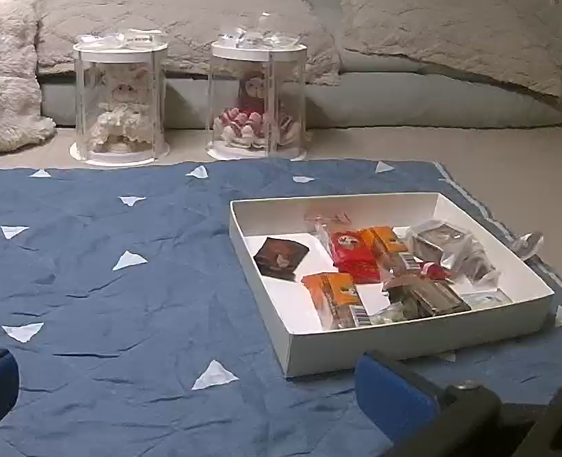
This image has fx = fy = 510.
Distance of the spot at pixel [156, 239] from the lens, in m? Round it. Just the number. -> 0.64
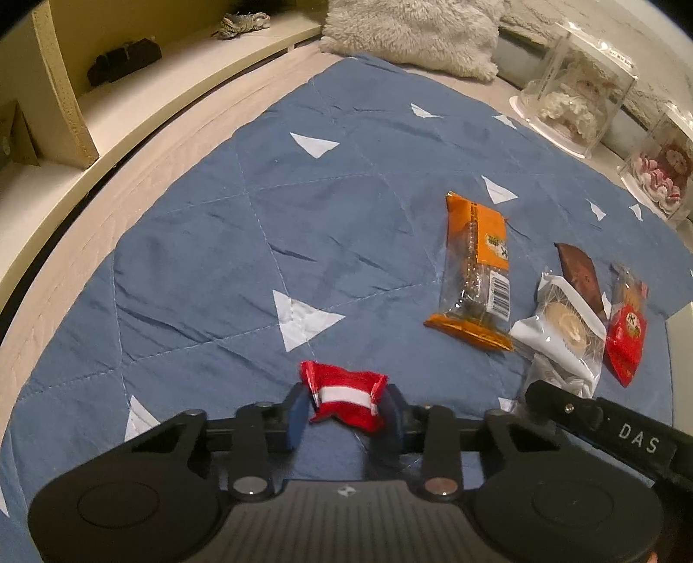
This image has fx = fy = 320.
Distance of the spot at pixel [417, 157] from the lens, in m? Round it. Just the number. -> 0.27
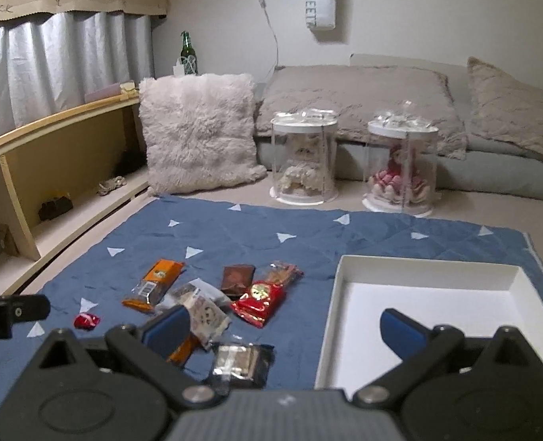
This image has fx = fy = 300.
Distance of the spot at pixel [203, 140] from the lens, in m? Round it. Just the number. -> 0.81
